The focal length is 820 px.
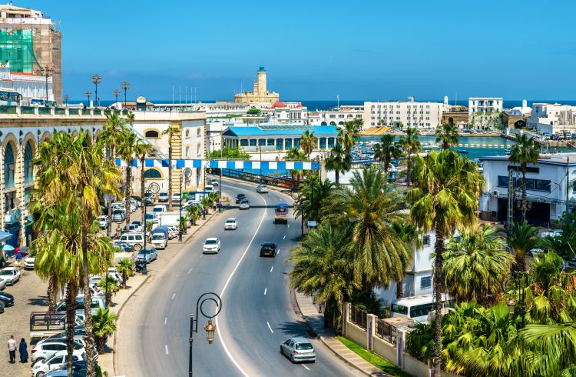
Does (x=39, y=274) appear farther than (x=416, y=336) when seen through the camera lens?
No

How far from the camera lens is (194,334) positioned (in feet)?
151

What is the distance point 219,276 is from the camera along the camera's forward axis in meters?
61.1

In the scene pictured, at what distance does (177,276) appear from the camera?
2410 inches

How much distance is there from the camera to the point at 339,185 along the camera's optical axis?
216 ft

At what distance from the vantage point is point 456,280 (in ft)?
135

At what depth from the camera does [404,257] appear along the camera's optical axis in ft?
154

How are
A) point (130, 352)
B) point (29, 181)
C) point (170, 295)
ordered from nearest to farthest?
1. point (130, 352)
2. point (170, 295)
3. point (29, 181)

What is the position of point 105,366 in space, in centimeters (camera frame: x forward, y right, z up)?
(3962, -885, -862)

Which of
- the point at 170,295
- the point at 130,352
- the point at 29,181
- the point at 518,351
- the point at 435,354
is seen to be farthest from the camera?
the point at 29,181

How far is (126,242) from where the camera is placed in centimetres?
6925

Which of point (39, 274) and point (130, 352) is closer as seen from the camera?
point (39, 274)

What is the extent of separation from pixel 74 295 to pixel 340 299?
17220 mm

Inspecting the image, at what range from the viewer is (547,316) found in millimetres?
31062

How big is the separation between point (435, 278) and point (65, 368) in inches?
676

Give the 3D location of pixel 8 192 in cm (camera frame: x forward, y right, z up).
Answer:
(6438, -2200, -33)

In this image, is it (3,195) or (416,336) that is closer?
(416,336)

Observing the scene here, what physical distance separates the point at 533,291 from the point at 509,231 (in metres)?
14.5

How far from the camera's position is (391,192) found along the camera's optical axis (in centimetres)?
4800

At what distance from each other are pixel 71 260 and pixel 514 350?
1764 cm

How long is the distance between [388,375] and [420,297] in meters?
10.5

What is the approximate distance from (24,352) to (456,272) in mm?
21607

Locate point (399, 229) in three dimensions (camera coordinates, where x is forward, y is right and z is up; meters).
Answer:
(47.75, 6.53, -2.40)
